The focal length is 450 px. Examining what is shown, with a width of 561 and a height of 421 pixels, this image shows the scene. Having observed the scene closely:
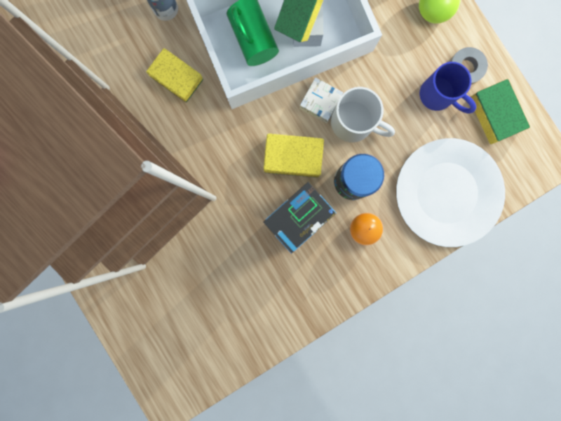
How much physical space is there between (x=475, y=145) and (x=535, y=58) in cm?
90.1

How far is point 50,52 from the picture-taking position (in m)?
0.58

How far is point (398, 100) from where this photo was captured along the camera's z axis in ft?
2.91

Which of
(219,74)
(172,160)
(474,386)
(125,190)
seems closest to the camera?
(125,190)

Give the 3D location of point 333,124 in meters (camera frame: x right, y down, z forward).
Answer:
(0.100, -0.163, 0.860)

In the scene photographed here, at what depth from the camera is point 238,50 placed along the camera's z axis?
34.88 inches

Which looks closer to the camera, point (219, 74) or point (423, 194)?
point (219, 74)

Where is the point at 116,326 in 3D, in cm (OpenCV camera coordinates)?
(-31.4, 22.2, 86.6)

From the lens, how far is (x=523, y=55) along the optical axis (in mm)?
1520

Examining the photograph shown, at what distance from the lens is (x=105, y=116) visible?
1.880 feet

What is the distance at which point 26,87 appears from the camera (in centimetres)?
42.6

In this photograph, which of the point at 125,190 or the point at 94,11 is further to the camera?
the point at 94,11

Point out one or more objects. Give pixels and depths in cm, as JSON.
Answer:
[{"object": "sponge", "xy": [174, 75], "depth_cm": 85.7}, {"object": "plate", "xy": [450, 192], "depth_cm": 87.7}, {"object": "mug", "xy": [252, 31], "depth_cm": 82.1}, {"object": "box", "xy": [299, 217], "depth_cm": 70.9}]

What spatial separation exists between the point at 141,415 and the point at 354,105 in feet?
3.93

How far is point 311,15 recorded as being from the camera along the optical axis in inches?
30.55

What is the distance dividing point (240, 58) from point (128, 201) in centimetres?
44.0

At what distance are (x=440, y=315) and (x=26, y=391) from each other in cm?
136.4

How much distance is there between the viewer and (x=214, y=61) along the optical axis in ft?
2.66
